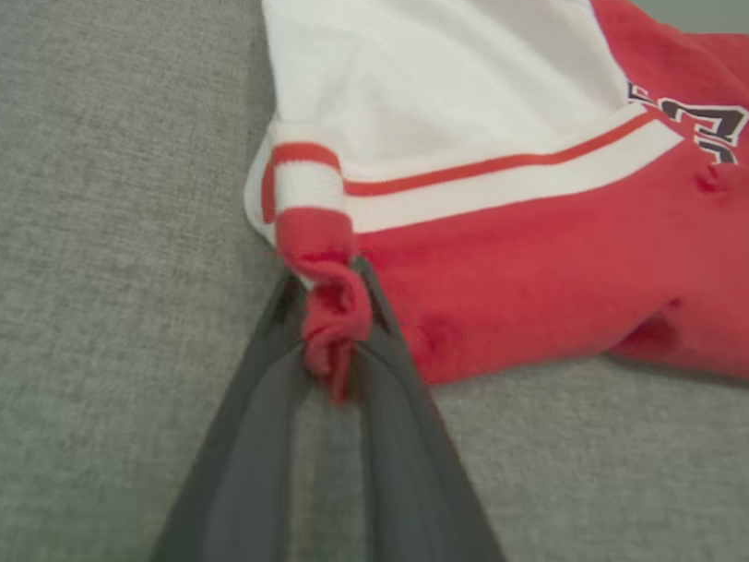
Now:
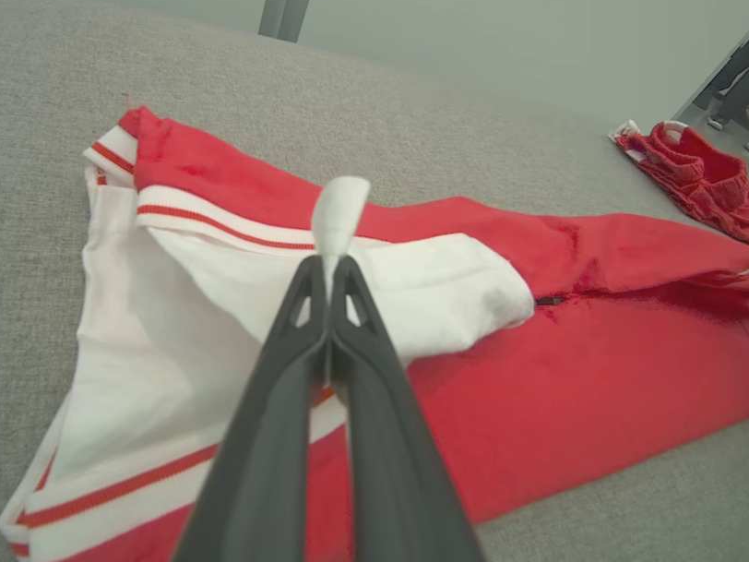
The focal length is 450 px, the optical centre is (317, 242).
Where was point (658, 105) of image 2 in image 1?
out of view
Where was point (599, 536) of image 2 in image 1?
out of view
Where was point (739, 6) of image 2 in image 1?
out of view
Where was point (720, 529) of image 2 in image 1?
out of view
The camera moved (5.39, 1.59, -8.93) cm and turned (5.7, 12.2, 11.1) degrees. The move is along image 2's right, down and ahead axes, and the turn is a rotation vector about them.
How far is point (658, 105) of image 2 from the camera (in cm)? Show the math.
Match in image 1: out of view, so can't triangulate
Depth: about 107.8 cm
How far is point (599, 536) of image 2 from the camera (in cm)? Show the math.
Match in image 1: out of view, so can't triangulate
Depth: about 18.1 cm
